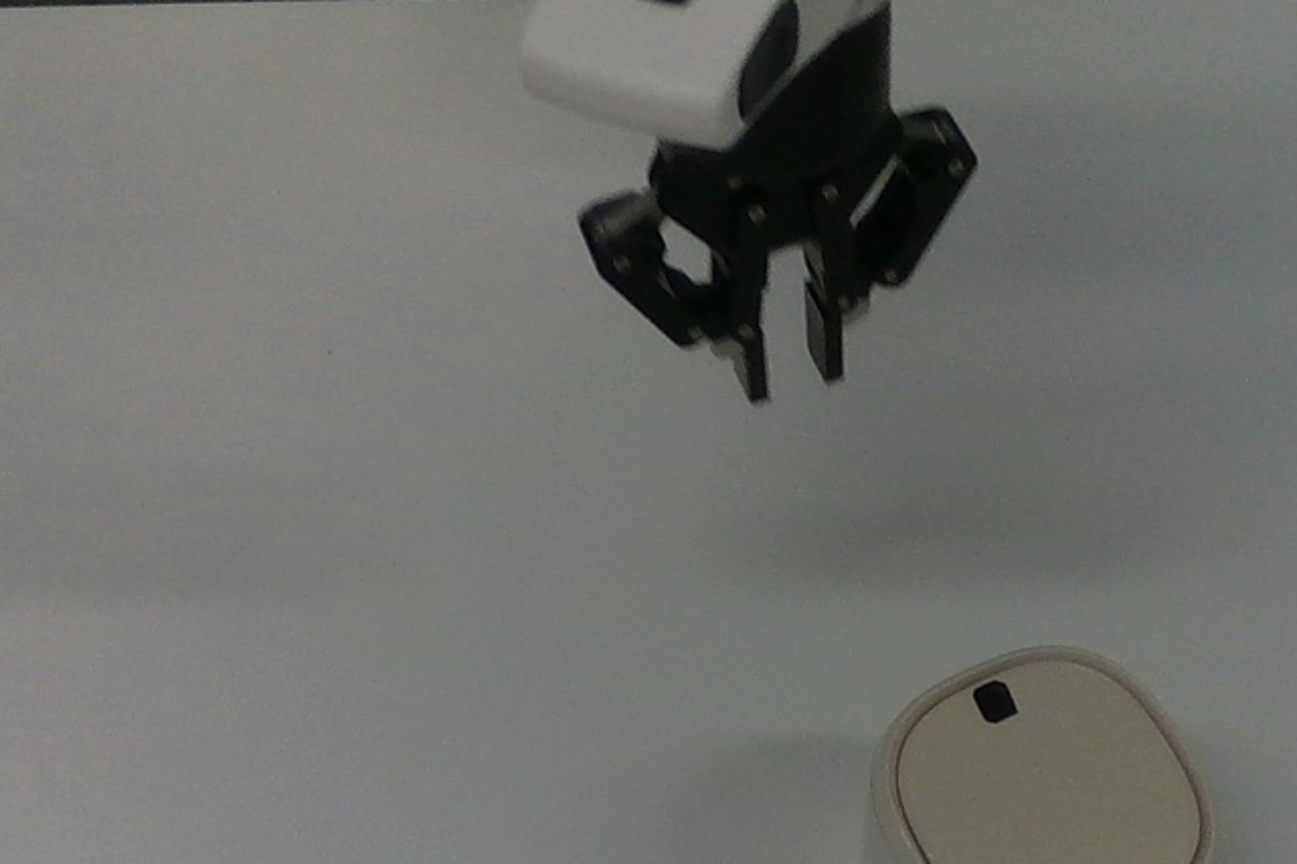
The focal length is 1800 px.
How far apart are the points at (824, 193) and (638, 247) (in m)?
0.06
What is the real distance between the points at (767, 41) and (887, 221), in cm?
17.5
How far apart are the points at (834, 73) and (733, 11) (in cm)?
6.8
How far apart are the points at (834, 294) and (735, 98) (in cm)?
17.0
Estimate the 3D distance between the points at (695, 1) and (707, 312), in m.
0.17
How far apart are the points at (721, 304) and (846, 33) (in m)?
0.13
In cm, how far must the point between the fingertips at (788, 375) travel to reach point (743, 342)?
3.8
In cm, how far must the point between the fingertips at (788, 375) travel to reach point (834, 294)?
5.2
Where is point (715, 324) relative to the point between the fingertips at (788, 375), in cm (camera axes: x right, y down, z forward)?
-2.7, -1.1, -4.5
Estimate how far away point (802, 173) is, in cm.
54.9
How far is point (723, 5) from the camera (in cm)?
46.5
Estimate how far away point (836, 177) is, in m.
0.58
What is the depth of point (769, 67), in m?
0.48
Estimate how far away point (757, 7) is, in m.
0.47
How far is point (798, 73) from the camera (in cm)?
51.9
